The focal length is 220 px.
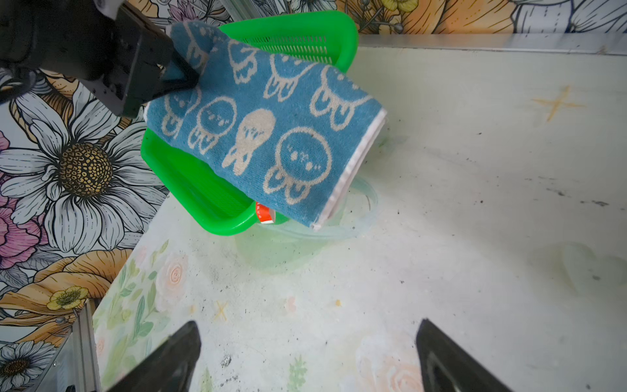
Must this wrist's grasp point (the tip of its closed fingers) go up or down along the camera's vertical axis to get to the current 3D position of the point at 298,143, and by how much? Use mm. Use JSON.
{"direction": "up", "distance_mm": 105}

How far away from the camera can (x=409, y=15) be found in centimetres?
31.0

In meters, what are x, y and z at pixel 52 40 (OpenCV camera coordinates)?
(-0.156, -0.096, 0.135)

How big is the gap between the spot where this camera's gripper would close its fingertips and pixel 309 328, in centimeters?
16.6

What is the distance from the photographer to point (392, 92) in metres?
0.287

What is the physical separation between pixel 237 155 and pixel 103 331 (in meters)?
0.502

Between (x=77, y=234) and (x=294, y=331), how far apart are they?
521mm

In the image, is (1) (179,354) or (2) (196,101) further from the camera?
(2) (196,101)

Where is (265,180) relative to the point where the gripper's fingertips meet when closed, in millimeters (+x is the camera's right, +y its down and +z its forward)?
(-40, -74, 115)

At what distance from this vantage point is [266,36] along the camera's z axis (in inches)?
12.96

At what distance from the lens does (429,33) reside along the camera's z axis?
1.024 ft

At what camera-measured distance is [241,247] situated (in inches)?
13.06

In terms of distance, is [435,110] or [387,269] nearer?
[387,269]

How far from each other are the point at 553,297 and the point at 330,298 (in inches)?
7.02

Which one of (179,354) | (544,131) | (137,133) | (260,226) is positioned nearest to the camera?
(179,354)

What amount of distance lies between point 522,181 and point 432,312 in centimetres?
13.4

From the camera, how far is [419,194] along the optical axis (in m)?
0.231

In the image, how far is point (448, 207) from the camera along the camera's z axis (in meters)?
0.214

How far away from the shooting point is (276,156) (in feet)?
0.689

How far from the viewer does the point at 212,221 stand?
9.28 inches

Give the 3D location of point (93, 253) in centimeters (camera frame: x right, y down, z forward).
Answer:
(-48.4, 9.7, 49.6)

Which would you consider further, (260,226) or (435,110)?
(260,226)

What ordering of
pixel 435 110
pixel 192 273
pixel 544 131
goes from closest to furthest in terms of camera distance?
pixel 544 131 < pixel 435 110 < pixel 192 273

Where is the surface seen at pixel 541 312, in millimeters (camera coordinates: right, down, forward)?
(173, 72, 162)

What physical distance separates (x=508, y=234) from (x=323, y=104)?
0.623 feet

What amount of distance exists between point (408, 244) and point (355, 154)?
10.5cm

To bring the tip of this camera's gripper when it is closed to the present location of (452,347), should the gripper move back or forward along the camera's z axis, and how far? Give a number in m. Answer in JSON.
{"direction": "back", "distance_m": 0.021}
